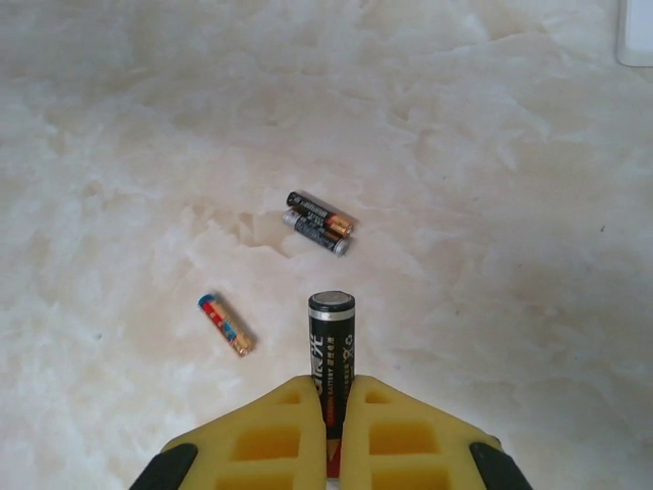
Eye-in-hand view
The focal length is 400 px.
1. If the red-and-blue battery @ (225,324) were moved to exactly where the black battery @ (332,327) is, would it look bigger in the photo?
yes
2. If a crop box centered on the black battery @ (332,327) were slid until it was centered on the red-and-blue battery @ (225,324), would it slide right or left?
left
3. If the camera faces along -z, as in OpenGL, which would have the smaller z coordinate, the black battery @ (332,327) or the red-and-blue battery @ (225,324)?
the red-and-blue battery
